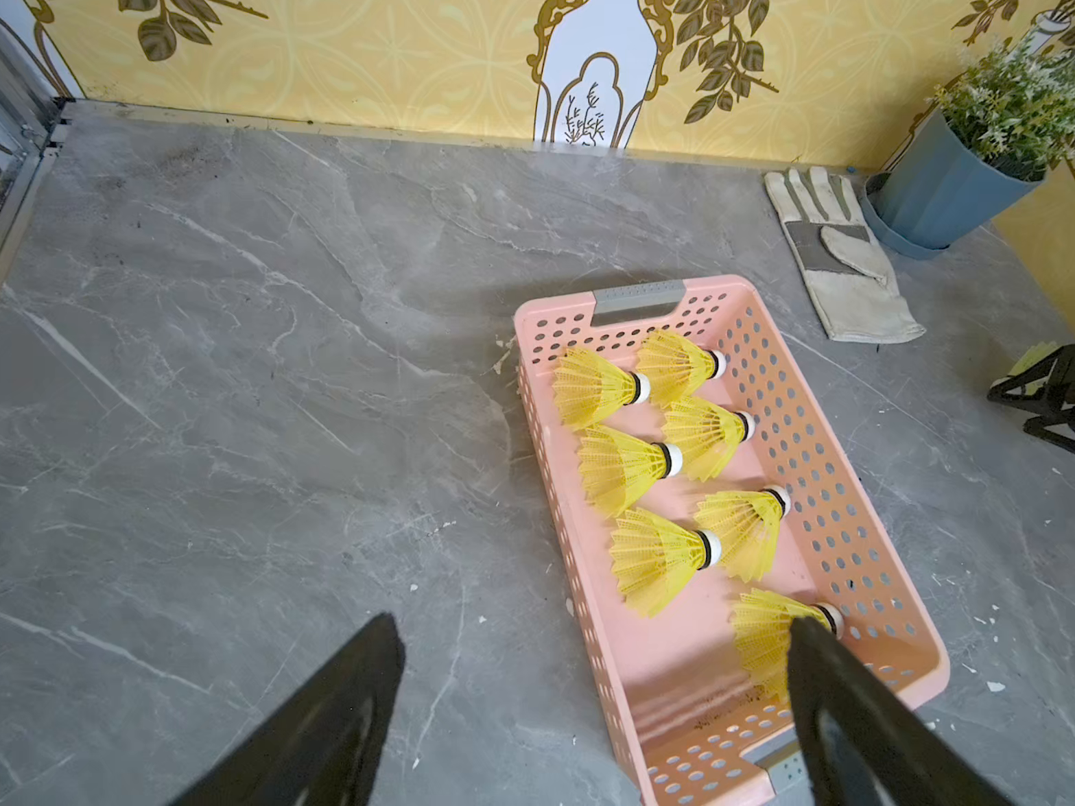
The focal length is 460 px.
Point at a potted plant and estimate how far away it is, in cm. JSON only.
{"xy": [1019, 110], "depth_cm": 47.5}
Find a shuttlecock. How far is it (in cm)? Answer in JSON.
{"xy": [625, 464], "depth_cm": 32.8}
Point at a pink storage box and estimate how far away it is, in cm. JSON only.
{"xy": [689, 715], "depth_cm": 31.2}
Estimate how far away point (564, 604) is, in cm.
32.6
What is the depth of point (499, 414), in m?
0.377
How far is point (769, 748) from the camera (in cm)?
25.8
